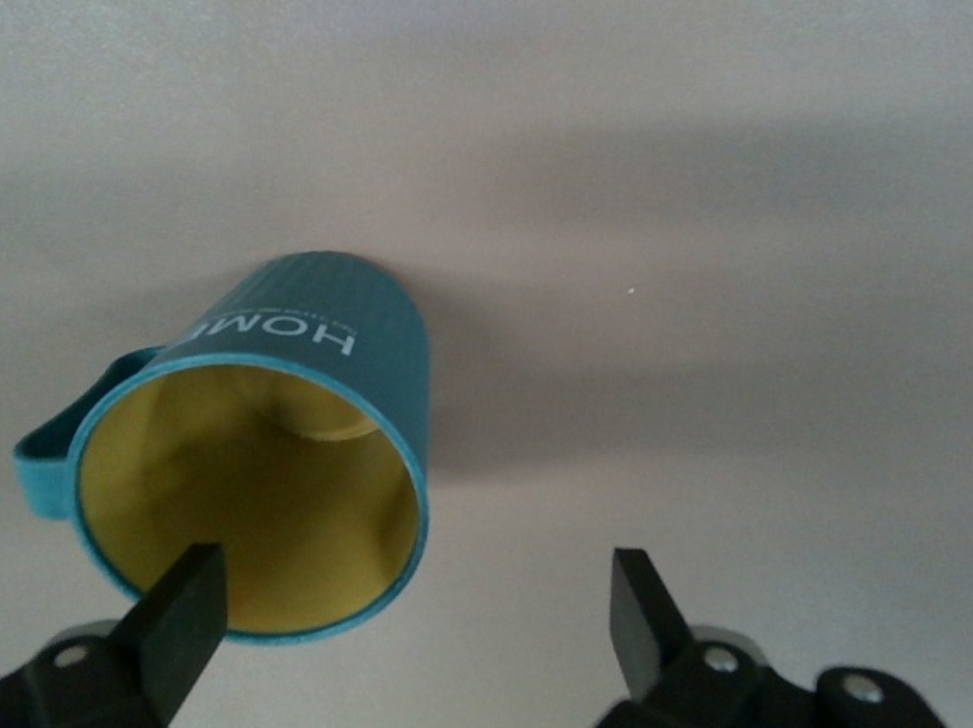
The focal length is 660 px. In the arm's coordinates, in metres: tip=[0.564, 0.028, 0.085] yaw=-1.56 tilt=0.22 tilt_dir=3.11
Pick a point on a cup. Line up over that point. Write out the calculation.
Cup: pixel (265, 435)
Going straight down, the gripper lands at: (424, 561)
Offset right in the picture ~ -0.065 m
Offset up in the picture ~ -0.012 m (measured in the arm's xy plane; from this camera angle, the point appears above the landing spot)
Picture right, in the arm's axes = (cos(yaw), sin(yaw)) = (cos(-1.56), sin(-1.56)) = (0.011, -1.000)
Picture up, in the arm's axes = (-sin(yaw), cos(yaw)) = (1.000, 0.011)
Move = offset right * picture right + offset up * picture up = -0.065 * (0.011, -1.000) + (-0.012) * (1.000, 0.011) = (-0.013, 0.065) m
New position = tip + move = (0.564, 0.028) + (-0.013, 0.065) = (0.551, 0.093) m
Distance to move = sqrt((-0.013)**2 + 0.065**2) = 0.066 m
Lined up before the move (within 0.02 m)? 0.066 >= 0.02, so no
